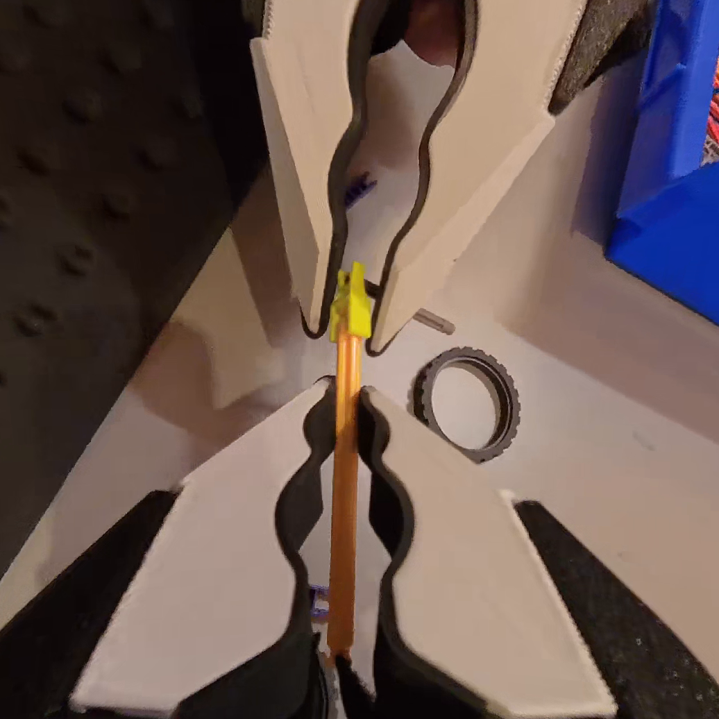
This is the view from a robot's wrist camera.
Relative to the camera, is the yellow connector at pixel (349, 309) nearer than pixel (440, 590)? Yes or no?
No
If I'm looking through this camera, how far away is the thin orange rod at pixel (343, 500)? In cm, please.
It's 12.7cm away.
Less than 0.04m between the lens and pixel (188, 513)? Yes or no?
No
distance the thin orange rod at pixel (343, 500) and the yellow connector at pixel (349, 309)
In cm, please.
About 4.7cm apart.
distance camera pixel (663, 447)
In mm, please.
Roughly 250mm from the viewpoint.
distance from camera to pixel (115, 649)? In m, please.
Roughly 0.064m from the viewpoint.
